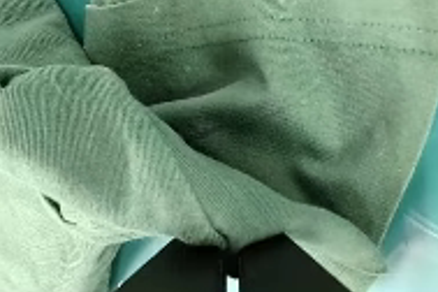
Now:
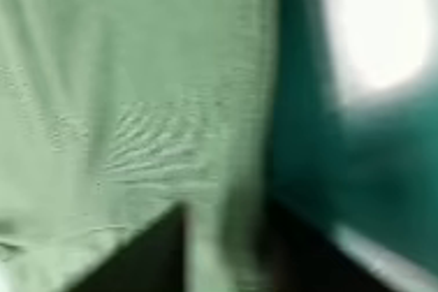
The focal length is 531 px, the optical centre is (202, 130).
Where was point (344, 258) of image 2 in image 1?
on the gripper
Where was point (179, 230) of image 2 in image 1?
on the gripper
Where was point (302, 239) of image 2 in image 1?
on the gripper
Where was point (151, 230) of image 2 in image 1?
on the gripper
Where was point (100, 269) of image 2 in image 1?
on the gripper
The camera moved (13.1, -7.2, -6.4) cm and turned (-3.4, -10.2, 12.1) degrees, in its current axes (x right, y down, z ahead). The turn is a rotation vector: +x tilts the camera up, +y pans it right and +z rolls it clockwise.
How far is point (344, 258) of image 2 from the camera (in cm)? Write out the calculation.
Same point in image 1: it moves with the camera, so can't triangulate
Depth by eye ≈ 12.0 cm
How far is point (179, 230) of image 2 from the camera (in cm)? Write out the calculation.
Same point in image 1: it moves with the camera, so can't triangulate
Depth by eye ≈ 14.5 cm
